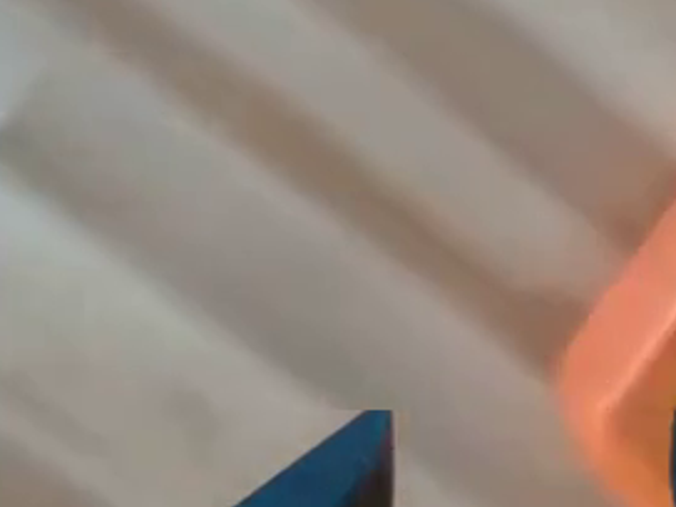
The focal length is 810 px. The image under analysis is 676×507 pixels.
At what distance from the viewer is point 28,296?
0.752ft

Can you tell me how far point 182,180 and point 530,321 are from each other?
4.17 inches

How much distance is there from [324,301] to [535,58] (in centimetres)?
9.3

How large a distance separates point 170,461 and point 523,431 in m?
0.101

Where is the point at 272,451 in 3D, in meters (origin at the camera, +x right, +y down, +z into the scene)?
(-0.018, 0.056, 0.232)

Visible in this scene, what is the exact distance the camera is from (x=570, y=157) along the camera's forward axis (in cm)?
23.1

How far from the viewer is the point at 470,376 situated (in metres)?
0.233

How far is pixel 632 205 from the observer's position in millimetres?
232

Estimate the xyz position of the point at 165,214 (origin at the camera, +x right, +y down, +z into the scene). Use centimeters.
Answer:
(-4.5, -1.0, 23.0)

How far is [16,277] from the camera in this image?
22.9cm

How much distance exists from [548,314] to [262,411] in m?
0.087

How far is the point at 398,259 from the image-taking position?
0.759 ft

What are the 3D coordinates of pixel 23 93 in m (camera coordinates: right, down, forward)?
(-0.080, -0.041, 0.228)

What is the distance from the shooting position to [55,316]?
230 mm

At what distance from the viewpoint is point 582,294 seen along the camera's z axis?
233 mm

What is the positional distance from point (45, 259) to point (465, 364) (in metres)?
0.118

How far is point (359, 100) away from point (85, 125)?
0.239 feet

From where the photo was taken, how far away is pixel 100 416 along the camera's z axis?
0.231m
